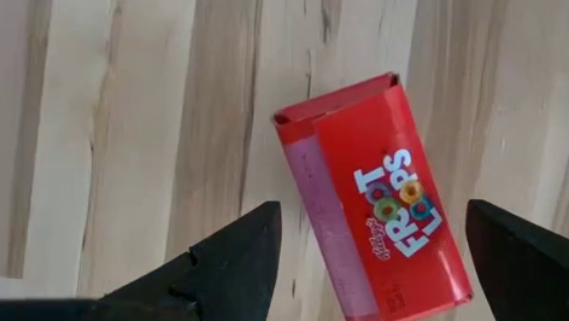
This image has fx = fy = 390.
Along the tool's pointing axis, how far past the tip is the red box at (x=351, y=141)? around 0.3 inches
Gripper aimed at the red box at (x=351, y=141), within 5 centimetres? yes
